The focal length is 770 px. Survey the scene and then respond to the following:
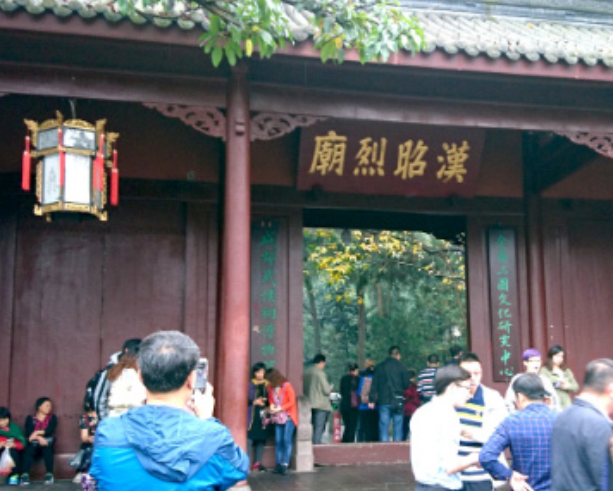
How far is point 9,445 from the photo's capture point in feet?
25.3

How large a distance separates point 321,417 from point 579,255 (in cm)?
388

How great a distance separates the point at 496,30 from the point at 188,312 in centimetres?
490

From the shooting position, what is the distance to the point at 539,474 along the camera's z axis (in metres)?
3.61

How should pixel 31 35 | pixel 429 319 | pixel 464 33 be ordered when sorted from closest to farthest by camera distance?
pixel 31 35
pixel 464 33
pixel 429 319

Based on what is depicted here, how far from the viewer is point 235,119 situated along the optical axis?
22.9 ft

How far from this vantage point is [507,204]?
9.69m

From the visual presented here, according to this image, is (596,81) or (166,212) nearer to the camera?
(596,81)

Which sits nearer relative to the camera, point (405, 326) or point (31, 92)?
point (31, 92)

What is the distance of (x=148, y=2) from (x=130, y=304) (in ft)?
12.4

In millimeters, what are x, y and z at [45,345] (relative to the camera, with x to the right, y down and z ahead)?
(-2853, 1099, 8513)

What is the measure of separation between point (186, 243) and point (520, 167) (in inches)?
169

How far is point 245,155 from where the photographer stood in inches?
274

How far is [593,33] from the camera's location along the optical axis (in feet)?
32.2

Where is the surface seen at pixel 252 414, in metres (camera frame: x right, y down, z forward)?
(-0.59, 1.85, 8.39)

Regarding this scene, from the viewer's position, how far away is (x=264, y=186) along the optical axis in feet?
29.9

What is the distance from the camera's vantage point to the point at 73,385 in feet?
27.8

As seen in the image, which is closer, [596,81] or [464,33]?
[596,81]

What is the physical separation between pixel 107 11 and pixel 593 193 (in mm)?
6497

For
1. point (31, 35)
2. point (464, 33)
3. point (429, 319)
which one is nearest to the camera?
point (31, 35)

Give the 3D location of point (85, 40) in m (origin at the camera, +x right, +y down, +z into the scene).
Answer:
(-1.84, -1.70, 6.59)

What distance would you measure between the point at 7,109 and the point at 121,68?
2.37 meters

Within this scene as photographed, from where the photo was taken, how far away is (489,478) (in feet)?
14.6
